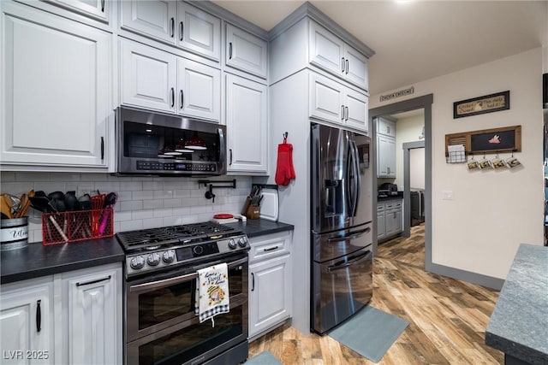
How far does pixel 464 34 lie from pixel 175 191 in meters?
3.18

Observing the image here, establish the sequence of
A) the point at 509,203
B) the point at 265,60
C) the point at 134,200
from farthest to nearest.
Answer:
the point at 509,203, the point at 265,60, the point at 134,200

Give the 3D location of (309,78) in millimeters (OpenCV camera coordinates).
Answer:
(298, -877, 2074)

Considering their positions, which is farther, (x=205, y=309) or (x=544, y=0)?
(x=544, y=0)

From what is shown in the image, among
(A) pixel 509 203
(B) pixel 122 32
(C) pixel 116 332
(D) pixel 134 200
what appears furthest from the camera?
(A) pixel 509 203

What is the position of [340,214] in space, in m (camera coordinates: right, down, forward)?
(0.59, 0.29, 2.18)

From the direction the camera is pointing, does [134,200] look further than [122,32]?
Yes

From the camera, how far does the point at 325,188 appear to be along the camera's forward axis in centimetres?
207

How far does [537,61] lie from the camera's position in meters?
2.67

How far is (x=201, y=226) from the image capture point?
2045 millimetres

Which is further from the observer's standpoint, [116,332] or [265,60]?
[265,60]

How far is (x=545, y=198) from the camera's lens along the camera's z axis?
2.60 meters

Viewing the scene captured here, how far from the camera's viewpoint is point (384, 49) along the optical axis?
270 centimetres

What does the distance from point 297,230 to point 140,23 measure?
1.94 meters

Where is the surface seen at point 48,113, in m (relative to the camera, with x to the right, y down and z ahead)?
(-1.31, -0.40, 1.43)

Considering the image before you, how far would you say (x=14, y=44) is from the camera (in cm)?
133

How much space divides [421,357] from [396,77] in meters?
3.25

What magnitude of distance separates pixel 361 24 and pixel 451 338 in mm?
2845

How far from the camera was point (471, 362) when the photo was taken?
177cm

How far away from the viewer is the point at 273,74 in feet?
7.83

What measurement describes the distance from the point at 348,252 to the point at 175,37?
2296 millimetres

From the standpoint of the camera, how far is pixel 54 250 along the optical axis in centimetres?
144

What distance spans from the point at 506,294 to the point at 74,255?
6.35 ft
